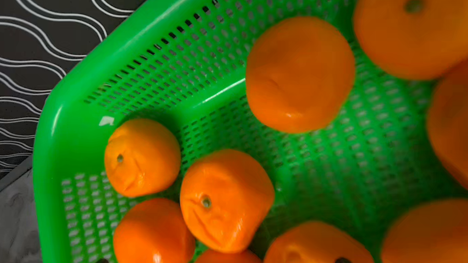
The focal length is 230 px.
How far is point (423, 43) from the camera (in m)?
0.122
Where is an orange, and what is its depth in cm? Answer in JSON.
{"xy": [300, 59], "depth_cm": 14.6}
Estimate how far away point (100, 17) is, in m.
0.250
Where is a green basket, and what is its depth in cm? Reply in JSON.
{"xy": [353, 172], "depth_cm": 17.2}
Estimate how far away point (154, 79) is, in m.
0.188
